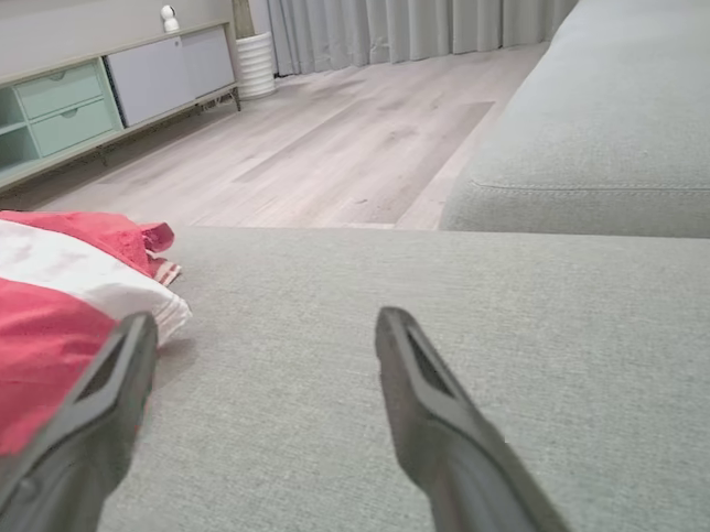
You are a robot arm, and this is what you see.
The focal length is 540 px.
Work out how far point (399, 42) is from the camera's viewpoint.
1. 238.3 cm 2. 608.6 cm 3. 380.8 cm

3

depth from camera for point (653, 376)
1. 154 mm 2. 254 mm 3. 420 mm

2

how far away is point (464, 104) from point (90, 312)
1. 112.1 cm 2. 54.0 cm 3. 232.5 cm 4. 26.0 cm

3

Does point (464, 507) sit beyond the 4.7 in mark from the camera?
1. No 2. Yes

1

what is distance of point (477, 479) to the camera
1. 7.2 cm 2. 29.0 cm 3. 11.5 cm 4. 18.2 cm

1

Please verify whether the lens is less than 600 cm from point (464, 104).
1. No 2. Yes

2

